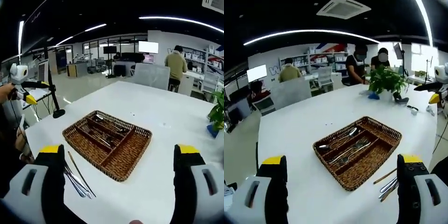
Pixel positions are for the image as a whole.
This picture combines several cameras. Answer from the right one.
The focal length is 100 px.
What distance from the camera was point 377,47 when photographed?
4.733 metres

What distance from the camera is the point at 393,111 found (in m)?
0.665

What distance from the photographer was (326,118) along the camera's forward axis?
0.677m

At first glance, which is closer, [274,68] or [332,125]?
[332,125]

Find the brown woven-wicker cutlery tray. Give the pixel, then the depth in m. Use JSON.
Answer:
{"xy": [385, 135], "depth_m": 0.457}

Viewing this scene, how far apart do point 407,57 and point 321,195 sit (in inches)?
230.27

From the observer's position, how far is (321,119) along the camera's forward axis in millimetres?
665

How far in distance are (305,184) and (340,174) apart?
0.139 m

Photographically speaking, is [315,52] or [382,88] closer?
[382,88]

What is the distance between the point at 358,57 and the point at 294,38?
415.9 centimetres

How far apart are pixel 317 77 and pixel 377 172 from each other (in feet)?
9.170

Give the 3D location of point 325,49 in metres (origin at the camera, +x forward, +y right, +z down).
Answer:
(4.726, -0.609, -3.518)

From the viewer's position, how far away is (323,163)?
1.171 feet

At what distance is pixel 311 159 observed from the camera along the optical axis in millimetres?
384

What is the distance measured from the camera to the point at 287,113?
32.25 inches

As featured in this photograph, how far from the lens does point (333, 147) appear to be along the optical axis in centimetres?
43.1

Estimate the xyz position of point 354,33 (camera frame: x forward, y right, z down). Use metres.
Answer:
(3.817, 0.896, -3.994)

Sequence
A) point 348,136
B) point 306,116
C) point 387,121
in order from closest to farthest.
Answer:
1. point 348,136
2. point 387,121
3. point 306,116
